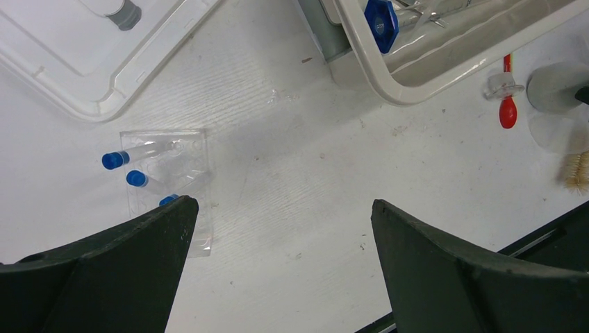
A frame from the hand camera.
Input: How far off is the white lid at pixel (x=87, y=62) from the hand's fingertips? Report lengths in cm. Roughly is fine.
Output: 27 centimeters.
